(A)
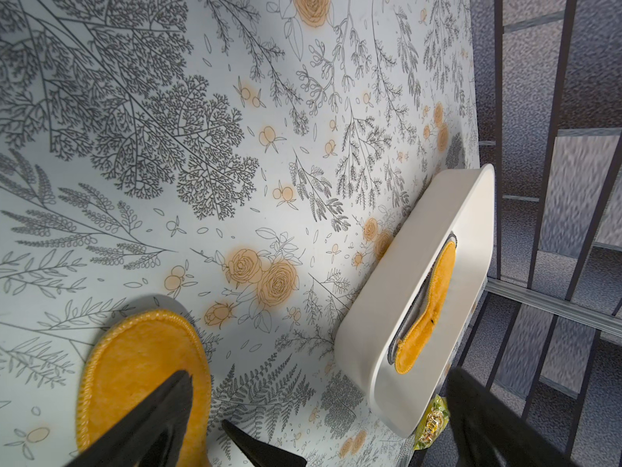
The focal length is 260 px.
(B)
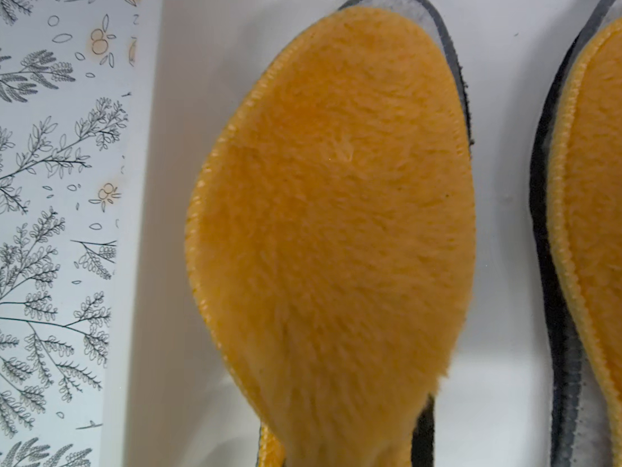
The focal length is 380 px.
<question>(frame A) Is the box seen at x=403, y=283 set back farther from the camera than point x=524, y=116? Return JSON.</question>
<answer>{"value": false}</answer>
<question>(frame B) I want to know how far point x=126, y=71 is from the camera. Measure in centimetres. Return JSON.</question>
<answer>{"value_cm": 20.0}</answer>
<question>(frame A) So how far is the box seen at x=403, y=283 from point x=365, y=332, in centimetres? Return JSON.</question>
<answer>{"value_cm": 6.6}</answer>
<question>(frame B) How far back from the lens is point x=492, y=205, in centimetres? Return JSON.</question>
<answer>{"value_cm": 15.7}</answer>
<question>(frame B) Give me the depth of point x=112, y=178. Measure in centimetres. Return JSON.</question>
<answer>{"value_cm": 19.4}</answer>
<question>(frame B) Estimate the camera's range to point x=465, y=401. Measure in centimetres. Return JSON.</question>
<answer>{"value_cm": 15.0}</answer>
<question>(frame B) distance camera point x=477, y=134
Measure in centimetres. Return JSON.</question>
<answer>{"value_cm": 16.1}</answer>
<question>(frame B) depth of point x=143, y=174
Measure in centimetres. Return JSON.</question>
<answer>{"value_cm": 11.1}</answer>
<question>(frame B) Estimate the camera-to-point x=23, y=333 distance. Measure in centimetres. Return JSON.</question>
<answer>{"value_cm": 19.0}</answer>
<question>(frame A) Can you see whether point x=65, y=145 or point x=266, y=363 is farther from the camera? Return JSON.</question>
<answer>{"value": "point x=266, y=363"}</answer>
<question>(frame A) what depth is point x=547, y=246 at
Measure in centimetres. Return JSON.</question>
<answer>{"value_cm": 66.6}</answer>
